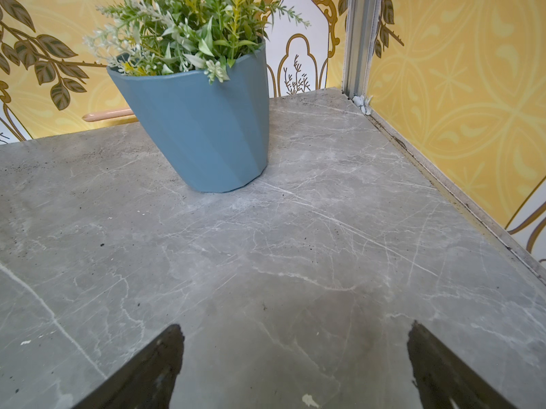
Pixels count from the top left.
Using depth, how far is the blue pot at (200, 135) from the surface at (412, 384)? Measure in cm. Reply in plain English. A straight line from the blue pot at (200, 135) to the surface at (412, 384) would be 23 centimetres long.
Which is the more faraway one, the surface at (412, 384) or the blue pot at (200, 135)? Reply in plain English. Ranking the surface at (412, 384) and the blue pot at (200, 135) by depth, the farther comes out as the blue pot at (200, 135).
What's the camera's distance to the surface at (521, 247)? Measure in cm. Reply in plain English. The distance between the lens and the surface at (521, 247) is 22 centimetres.
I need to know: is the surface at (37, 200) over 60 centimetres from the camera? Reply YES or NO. NO
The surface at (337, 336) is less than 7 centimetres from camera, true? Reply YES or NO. NO
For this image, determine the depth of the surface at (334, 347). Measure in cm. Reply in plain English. From the lens, the surface at (334, 347) is about 16 centimetres away.
